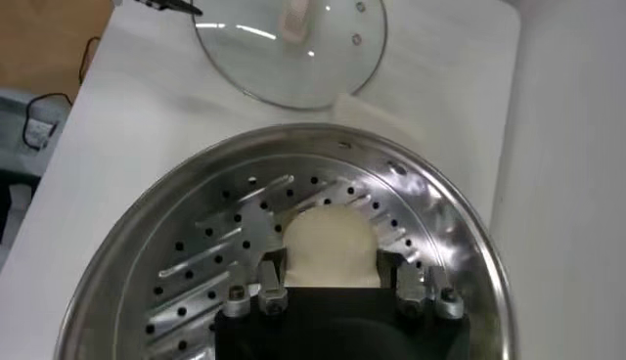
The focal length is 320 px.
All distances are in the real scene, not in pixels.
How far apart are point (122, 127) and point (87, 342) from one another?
28.0cm

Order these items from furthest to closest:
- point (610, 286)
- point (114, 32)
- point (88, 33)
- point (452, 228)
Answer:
1. point (88, 33)
2. point (114, 32)
3. point (610, 286)
4. point (452, 228)

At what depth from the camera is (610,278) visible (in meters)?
0.335

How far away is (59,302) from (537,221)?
597 mm

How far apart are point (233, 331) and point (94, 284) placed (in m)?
0.101

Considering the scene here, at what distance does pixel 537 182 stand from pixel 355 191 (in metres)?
0.325

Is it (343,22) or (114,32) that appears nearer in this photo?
(114,32)

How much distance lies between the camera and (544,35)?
0.524m

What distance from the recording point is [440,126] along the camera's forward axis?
0.496 m

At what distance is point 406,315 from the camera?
147mm

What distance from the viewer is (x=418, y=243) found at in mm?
291

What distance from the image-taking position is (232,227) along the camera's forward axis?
26.3 centimetres

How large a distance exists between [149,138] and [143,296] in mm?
225

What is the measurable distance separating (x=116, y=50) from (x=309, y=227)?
35.5 centimetres

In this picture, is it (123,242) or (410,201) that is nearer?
(123,242)

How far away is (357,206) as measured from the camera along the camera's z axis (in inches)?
11.53

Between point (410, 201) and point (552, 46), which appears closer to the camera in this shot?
point (410, 201)

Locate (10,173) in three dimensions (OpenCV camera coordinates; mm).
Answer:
(-707, -18, 734)

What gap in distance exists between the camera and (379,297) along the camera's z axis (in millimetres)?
159

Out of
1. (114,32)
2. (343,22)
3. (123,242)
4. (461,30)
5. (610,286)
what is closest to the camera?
(123,242)

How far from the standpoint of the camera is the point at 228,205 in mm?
264

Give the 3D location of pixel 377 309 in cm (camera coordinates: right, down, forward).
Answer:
(2.8, 6.0, 15.0)

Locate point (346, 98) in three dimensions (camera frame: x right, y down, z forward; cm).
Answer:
(4.3, -11.8, 45.7)
